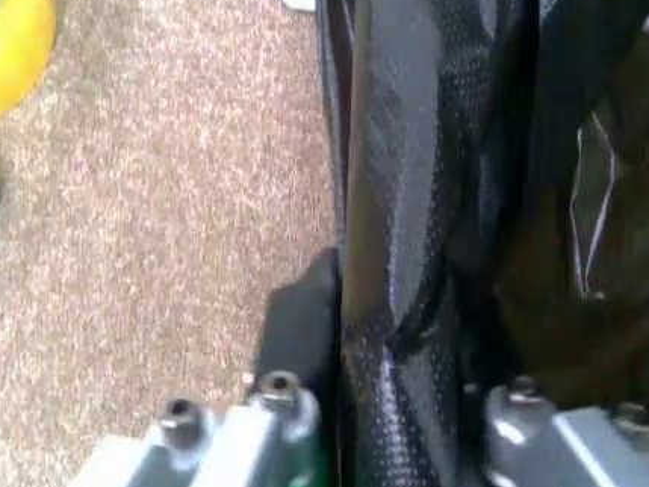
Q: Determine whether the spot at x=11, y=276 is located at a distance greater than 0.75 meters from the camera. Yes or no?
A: No.
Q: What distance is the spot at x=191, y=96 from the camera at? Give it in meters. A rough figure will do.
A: 0.36 meters.
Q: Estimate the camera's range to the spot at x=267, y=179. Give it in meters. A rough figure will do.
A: 0.36 meters.
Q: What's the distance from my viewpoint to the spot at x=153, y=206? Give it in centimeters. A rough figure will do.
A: 34 centimeters.
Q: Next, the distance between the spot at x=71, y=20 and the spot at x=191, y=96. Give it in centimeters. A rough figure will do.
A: 9 centimeters.
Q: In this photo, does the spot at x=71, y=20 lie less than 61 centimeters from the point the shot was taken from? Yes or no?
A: Yes.
